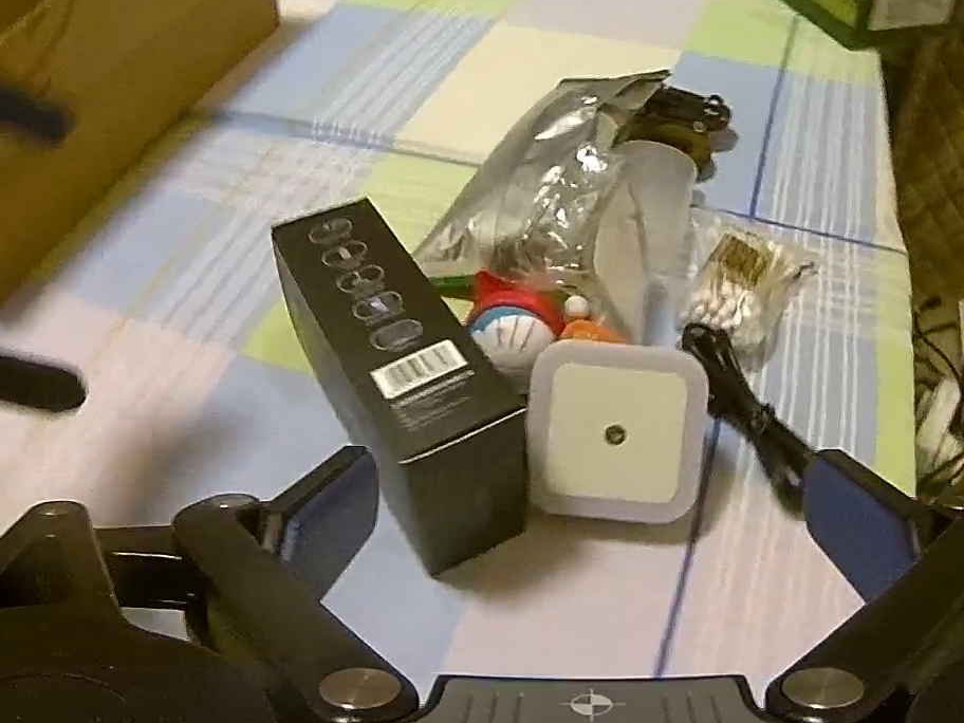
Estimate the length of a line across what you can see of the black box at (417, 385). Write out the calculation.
Real span ≈ 14.6 cm
Edge pixels: (320, 212), (504, 539)
Span in the image = sqrt((504 - 320)^2 + (539 - 212)^2) = 375 px
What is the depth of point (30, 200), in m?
0.369
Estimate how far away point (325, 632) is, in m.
0.065
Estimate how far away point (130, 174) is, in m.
0.450
